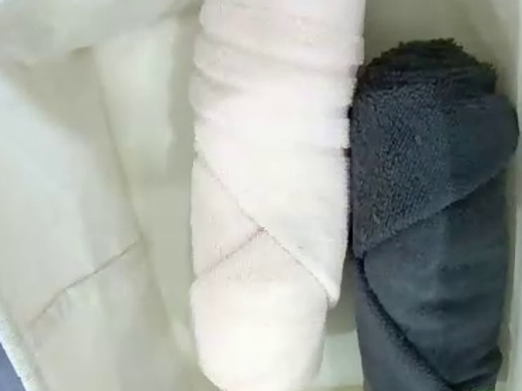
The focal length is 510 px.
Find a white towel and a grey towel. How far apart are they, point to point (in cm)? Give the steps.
White towel: at (278, 51), depth ~ 20.5 cm
Grey towel: at (435, 133), depth ~ 20.1 cm
Offset across the image ~ 7.5 cm
Depth offset = 20.5 - 20.1 = 0.4 cm
Straight-line distance = sqrt(offset across the image**2 + depth offset**2) = sqrt(7.5**2 + 0.4**2) = 7.5 cm
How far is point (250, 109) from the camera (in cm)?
21.2
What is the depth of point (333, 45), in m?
0.21
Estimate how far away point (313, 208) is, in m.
0.23
